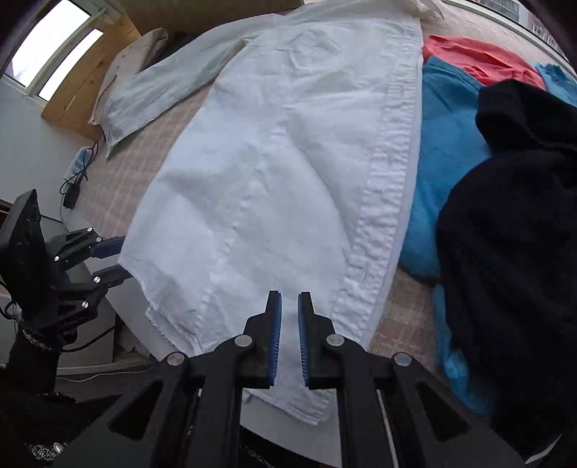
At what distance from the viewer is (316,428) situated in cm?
12.1

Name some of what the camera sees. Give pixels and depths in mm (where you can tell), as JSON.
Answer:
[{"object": "blue garment", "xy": [443, 151], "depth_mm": 120}, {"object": "button placket", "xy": [385, 172], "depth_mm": 125}, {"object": "coral garment", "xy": [476, 61]}, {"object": "dark garment", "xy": [511, 216]}]

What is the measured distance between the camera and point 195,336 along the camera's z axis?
0.508 ft

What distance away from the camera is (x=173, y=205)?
170mm

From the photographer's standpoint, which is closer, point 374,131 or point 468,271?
point 468,271

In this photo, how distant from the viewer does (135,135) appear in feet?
1.006

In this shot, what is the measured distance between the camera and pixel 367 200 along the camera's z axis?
0.128 meters

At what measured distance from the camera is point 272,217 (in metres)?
0.151

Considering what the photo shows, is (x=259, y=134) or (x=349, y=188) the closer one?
(x=349, y=188)

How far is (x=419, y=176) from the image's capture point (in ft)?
0.406

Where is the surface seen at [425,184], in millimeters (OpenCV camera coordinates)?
(88, -37, 121)

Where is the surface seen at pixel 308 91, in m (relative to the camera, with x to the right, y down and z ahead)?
(0.017, -0.132, 0.163)

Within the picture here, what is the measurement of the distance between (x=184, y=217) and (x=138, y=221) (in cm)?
4.6

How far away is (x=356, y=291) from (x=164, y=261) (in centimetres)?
14.3

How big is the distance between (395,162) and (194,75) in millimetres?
324

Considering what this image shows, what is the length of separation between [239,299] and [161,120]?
32.0cm

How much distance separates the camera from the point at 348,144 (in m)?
0.142

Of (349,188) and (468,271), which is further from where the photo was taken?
(349,188)
